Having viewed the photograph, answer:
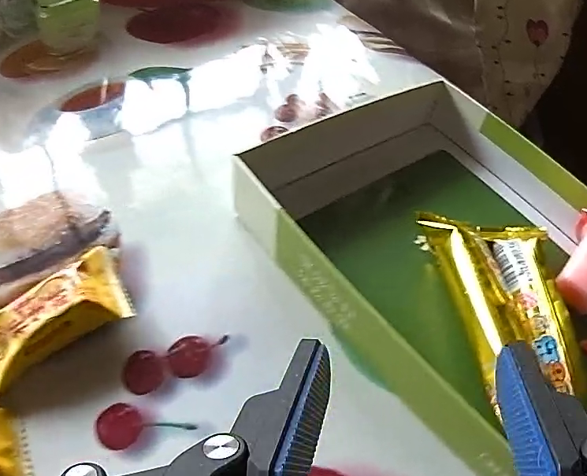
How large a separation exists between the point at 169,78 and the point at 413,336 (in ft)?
0.782

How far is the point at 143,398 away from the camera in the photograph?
182 millimetres

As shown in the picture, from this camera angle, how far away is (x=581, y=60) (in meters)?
0.779

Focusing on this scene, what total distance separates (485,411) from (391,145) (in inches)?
6.51

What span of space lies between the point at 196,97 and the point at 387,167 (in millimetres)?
135

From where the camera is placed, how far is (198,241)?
0.764ft

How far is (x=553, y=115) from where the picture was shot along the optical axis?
2.890 ft

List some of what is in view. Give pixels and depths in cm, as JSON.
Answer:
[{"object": "tabletop", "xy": [191, 191], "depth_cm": 25.3}]

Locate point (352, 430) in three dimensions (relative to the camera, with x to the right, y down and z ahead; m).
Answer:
(0.021, 0.075, 0.179)

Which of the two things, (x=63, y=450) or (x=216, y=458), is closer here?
(x=216, y=458)

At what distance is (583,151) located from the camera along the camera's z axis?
863 mm

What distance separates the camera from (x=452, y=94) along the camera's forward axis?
27.5 centimetres

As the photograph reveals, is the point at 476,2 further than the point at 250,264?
Yes

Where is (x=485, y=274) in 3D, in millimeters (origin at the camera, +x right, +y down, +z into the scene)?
(83, 16, 198)

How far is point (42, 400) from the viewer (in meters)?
0.176

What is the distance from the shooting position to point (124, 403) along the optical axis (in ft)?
0.589

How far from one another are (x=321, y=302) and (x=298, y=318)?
0.013m

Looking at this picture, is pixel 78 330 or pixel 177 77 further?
pixel 177 77
